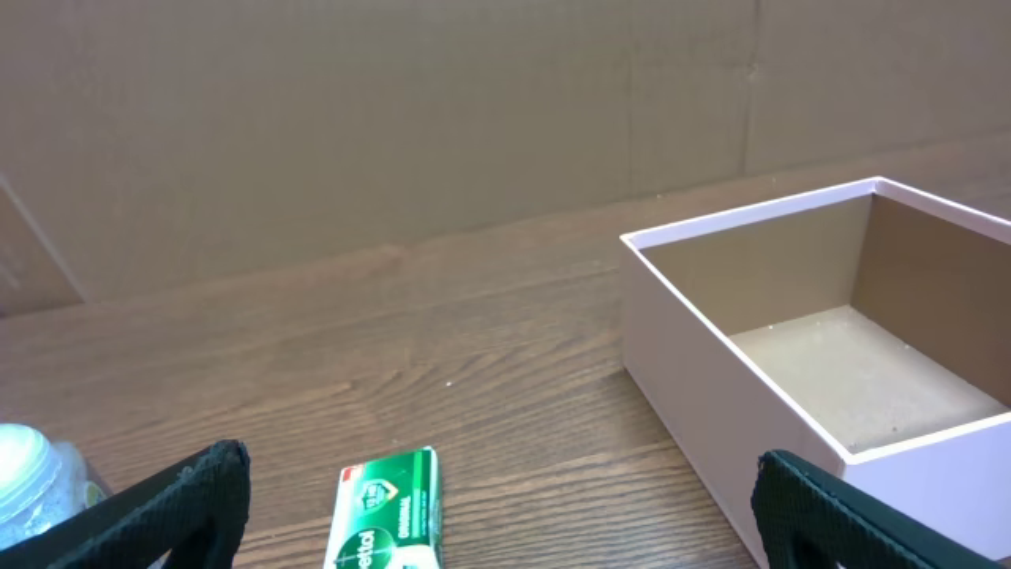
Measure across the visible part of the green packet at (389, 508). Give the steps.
Actual size ~ 5.4 cm
Edges: (335, 508), (439, 508)
Size in pixels = 439 - 335 = 104 px
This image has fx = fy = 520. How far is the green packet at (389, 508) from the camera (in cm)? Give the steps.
Distance = focal length * actual size / size in pixels = 520 * 5.4 / 104 = 27.0 cm
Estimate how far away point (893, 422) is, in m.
0.290
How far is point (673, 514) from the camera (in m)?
0.263
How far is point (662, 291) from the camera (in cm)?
26.6
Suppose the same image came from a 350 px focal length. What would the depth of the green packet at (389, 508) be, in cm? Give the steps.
Distance = focal length * actual size / size in pixels = 350 * 5.4 / 104 = 18.2 cm
